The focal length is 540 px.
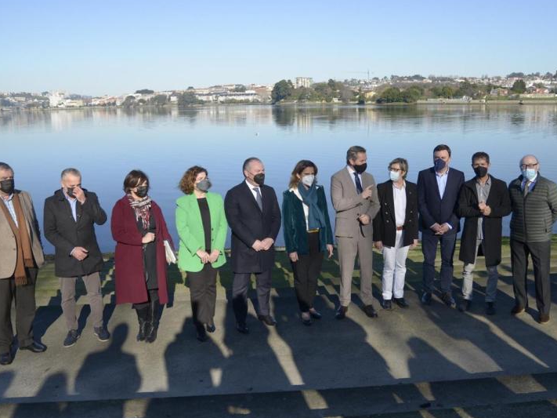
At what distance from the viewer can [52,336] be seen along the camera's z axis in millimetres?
5961

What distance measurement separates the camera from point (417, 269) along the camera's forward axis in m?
8.53

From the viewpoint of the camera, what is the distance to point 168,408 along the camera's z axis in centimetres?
416

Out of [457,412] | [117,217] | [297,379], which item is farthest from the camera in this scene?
[117,217]

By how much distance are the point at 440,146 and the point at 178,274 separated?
4.55 m

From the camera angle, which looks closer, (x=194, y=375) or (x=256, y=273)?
(x=194, y=375)

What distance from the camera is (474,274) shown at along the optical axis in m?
7.95

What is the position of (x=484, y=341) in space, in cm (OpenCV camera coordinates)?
(207, 133, 537)

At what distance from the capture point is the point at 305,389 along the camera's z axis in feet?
14.9

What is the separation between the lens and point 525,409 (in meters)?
3.76

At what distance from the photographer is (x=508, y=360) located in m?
4.93

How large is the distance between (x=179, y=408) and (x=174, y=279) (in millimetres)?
4198

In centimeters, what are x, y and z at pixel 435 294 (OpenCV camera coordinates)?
(202, 110, 688)

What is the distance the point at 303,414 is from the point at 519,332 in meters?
2.81

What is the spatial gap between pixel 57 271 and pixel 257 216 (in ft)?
6.99

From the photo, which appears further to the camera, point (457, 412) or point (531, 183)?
point (531, 183)

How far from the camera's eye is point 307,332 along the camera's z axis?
227 inches

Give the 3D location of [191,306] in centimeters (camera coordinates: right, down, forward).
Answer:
(-96, 108, 613)

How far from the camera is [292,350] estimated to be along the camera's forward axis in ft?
17.6

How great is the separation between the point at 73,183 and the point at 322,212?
265cm

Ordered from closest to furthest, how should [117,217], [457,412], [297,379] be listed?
1. [457,412]
2. [297,379]
3. [117,217]

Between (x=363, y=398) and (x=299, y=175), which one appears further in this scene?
(x=299, y=175)

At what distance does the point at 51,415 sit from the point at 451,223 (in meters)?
4.70
